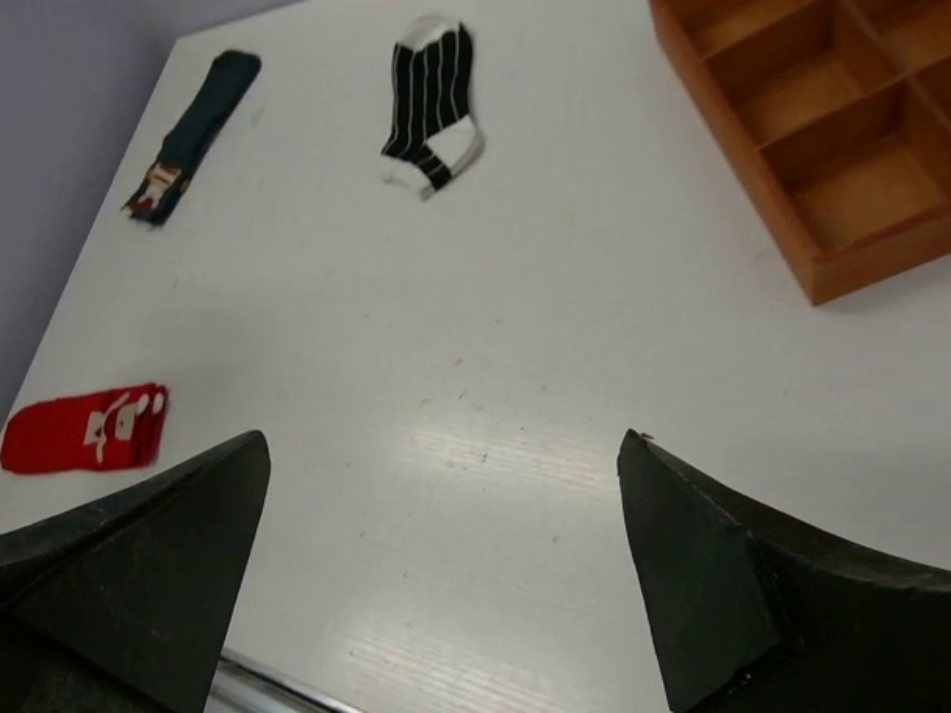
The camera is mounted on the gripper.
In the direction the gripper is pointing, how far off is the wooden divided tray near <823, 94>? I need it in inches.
12.4
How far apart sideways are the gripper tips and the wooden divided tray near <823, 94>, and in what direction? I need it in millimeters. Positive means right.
239
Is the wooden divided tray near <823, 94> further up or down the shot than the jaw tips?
up
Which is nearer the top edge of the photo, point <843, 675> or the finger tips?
the finger tips
